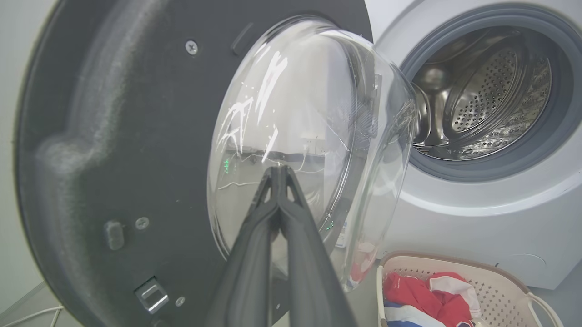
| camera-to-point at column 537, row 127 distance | 424 mm |
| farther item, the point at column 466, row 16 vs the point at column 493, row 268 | The point at column 493, row 268 |
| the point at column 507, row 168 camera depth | 448 mm |
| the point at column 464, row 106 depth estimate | 745 mm |
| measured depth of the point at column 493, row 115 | 716 mm |
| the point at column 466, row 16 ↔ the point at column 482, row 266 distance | 517 mm |
